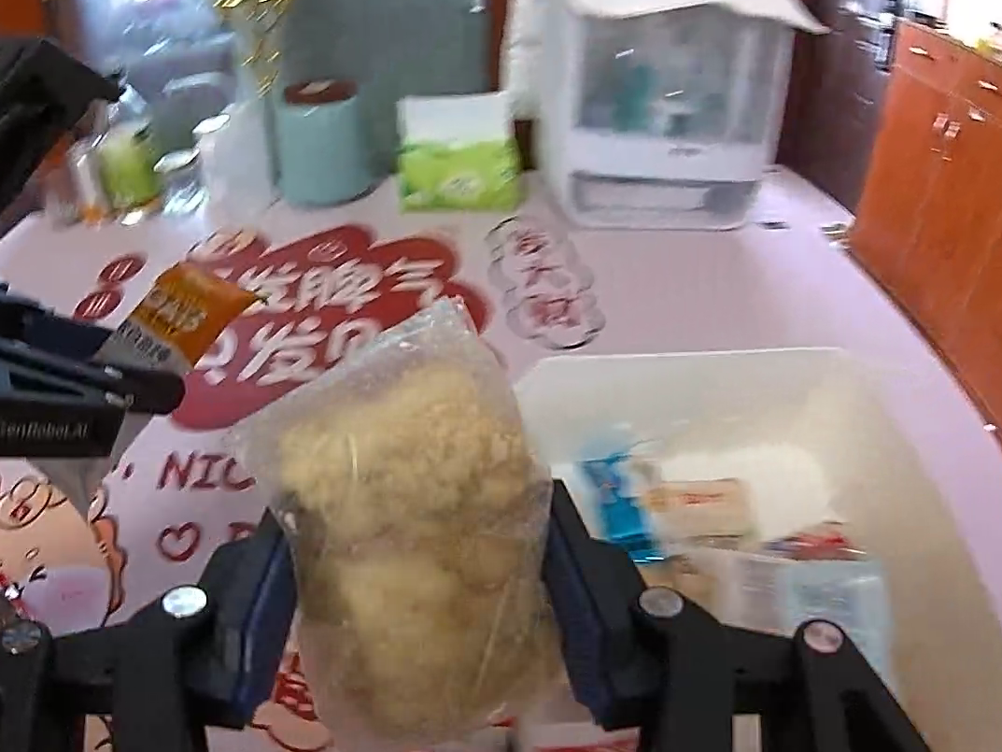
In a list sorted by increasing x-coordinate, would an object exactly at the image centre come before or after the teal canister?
After.
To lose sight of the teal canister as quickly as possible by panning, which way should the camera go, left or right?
Right.
